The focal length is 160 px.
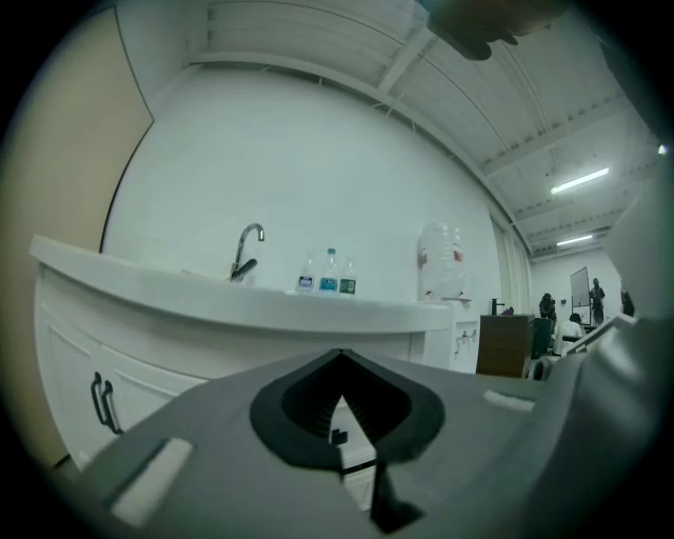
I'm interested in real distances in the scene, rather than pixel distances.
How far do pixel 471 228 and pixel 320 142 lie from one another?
67.90 inches

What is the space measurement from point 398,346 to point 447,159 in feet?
7.891

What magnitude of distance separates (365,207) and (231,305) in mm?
868

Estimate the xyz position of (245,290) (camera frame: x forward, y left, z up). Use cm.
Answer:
(16.5, 10.5, -2.3)

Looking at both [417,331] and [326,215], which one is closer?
[417,331]

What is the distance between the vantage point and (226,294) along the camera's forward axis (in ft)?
0.511

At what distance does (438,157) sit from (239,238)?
218.7cm

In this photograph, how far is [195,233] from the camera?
525mm

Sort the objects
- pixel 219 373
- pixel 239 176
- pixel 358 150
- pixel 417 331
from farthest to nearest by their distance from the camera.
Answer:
pixel 358 150 → pixel 239 176 → pixel 417 331 → pixel 219 373

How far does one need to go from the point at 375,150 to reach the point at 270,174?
829 millimetres

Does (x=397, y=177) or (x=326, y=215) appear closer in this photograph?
(x=326, y=215)

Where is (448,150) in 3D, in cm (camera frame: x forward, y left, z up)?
(151.8, -141.6, 155.4)

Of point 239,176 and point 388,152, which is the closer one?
point 239,176

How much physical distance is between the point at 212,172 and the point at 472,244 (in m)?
2.189

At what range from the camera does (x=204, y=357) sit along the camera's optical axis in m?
0.166

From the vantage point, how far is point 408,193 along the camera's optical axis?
1.061 m

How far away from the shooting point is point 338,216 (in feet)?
2.606

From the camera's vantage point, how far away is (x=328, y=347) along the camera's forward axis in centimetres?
23.8

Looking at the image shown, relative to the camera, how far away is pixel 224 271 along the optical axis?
553 millimetres

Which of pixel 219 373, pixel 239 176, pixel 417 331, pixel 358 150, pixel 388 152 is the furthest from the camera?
pixel 388 152

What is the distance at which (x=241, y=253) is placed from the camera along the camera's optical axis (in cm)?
56.1

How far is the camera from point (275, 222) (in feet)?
2.178

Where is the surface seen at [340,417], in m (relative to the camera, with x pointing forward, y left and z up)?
(0.223, -0.004, -0.264)
